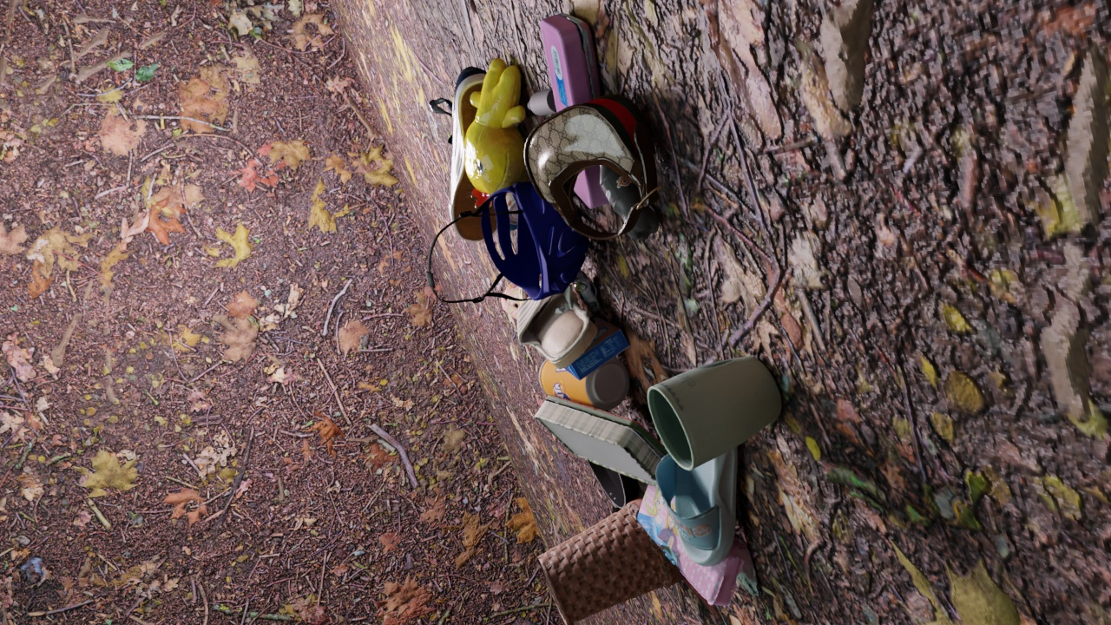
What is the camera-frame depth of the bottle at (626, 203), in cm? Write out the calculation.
Edges: (604, 165), (649, 236)
True size across the view ≈ 8.9 cm
Size in pixels = √((649 − 604)² + (236 − 165)²) = 84 px
Focal length ≈ 800 px
Distance from the camera = focal length × true size / size in pixels = 800 × 8.9 / 84 = 84.8 cm
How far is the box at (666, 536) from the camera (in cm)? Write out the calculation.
Edges: (650, 485), (755, 595)
True size across the view ≈ 20.4 cm
Size in pixels = √((755 − 650)² + (595 − 485)²) = 152 px
Distance from the camera = focal length × true size / size in pixels = 800 × 20.4 / 152 = 107.4 cm
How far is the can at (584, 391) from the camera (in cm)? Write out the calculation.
Edges: (541, 386), (630, 382)
True size across the view ≈ 13.4 cm
Size in pixels = √((630 − 541)² + (386 − 382)²) = 89 px
Distance from the camera = focal length × true size / size in pixels = 800 × 13.4 / 89 = 120.4 cm
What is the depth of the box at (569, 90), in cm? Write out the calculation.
Edges: (562, 13), (597, 207)
True size across the view ≈ 21.9 cm
Size in pixels = √((597 − 562)² + (207 − 13)²) = 197 px
Distance from the camera = focal length × true size / size in pixels = 800 × 21.9 / 197 = 88.9 cm
